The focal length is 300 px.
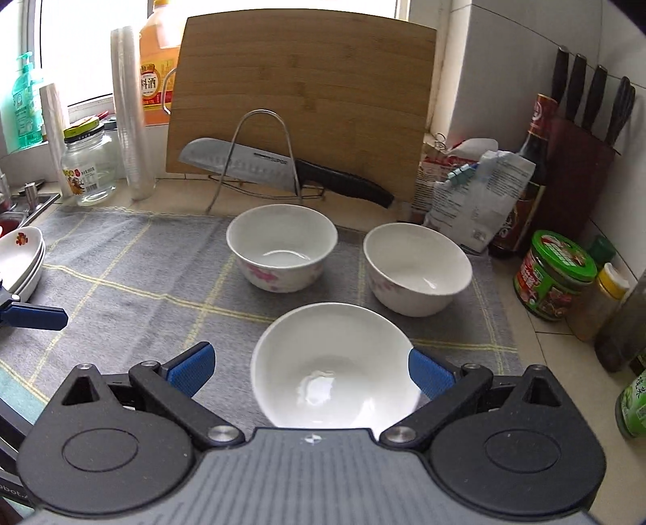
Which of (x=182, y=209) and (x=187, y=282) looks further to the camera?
(x=182, y=209)

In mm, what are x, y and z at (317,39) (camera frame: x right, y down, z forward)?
(8, -305, 299)

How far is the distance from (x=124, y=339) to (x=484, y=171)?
448mm

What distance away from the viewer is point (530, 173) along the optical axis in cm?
28.5

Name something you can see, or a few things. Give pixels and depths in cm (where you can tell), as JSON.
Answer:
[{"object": "knife block", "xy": [586, 141]}, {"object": "side bowl", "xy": [417, 269], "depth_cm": 32.6}, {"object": "back bowl", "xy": [282, 246], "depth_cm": 34.2}, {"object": "wire rack", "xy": [288, 154]}, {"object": "wooden chopping board", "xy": [303, 89], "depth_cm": 32.9}]

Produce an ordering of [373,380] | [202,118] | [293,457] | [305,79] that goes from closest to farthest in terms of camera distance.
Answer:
[293,457] < [373,380] < [305,79] < [202,118]

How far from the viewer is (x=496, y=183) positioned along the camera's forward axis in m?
0.316

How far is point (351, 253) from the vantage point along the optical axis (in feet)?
1.184

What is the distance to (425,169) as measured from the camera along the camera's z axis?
390mm

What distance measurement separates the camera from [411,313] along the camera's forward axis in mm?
272

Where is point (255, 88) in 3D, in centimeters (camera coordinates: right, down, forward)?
(-7.5, -24.7, 33.4)

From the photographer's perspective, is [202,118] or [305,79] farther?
[202,118]

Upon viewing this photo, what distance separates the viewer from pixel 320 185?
0.363 metres

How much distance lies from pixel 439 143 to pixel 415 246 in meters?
0.177

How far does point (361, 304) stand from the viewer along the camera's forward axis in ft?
0.982

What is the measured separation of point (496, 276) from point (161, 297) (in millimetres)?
413

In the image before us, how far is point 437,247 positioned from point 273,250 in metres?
0.185

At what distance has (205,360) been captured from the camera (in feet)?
0.377
